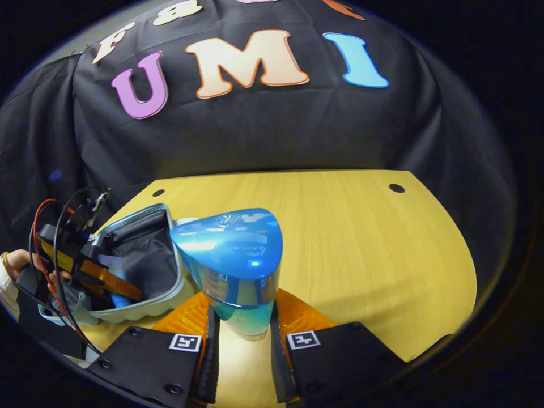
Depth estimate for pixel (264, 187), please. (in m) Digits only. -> 0.57
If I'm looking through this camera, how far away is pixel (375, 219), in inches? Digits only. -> 15
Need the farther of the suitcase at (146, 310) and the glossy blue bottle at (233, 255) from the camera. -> suitcase
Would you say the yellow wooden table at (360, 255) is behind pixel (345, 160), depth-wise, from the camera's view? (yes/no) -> no
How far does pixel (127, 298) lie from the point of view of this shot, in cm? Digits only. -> 20
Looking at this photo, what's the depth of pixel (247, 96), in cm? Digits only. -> 49
